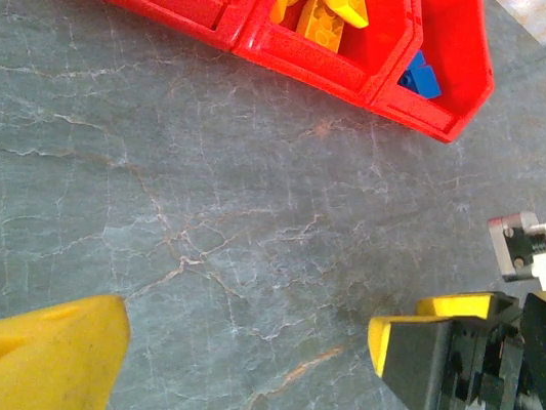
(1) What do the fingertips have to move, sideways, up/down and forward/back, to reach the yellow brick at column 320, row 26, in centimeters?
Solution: To get to the yellow brick at column 320, row 26: 0.3 cm left, 3.2 cm up and 26.4 cm forward.
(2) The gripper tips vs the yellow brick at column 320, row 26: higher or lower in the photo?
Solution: In the photo, the gripper tips appear lower than the yellow brick at column 320, row 26.
